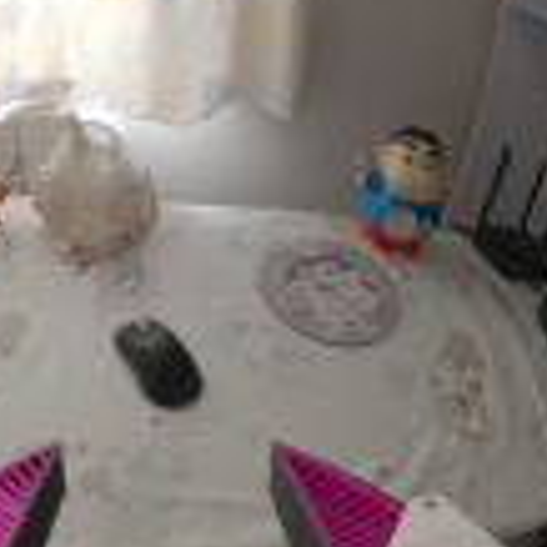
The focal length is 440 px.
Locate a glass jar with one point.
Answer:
(87, 198)

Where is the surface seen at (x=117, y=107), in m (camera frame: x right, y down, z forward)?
(-0.289, -0.328, 0.775)

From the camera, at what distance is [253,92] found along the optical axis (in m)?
0.864

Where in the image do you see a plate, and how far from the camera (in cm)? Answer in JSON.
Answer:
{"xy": [333, 293], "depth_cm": 64.8}

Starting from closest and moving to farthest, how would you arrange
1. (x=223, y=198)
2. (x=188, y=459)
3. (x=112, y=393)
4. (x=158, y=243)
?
(x=188, y=459) < (x=112, y=393) < (x=158, y=243) < (x=223, y=198)

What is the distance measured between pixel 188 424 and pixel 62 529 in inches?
6.73

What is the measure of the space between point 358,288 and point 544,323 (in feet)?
1.286

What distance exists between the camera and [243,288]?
619 mm

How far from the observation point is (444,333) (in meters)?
0.635

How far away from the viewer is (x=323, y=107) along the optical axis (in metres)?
0.925

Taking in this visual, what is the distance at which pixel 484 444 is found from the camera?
49.0 cm

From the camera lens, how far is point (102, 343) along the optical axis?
48.7cm

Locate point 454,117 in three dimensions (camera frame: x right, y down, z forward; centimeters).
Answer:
(45.6, -36.7, 95.1)

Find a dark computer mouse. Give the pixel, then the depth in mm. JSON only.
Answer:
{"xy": [158, 363], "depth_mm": 454}

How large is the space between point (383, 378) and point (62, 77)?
82.3cm

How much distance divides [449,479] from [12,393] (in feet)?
1.661

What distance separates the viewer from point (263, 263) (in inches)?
26.49

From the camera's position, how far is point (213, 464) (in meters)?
0.404

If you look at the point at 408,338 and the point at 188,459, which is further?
the point at 408,338

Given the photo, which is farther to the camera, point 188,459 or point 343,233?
point 343,233
